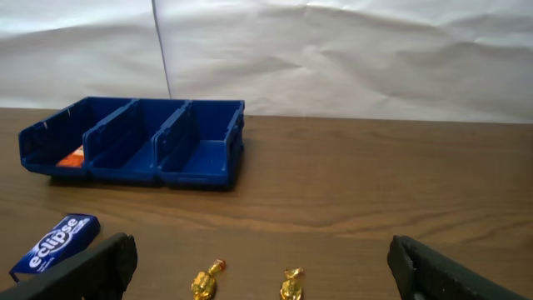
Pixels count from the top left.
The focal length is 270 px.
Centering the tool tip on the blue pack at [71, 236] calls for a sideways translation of 20.5 cm left.
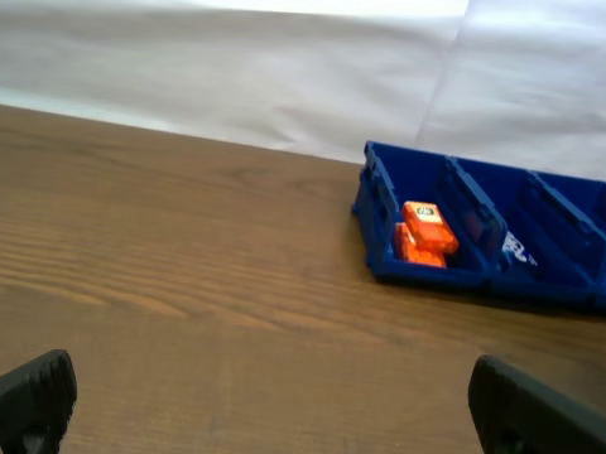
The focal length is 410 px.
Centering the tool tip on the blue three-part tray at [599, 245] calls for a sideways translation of 28.2 cm right.
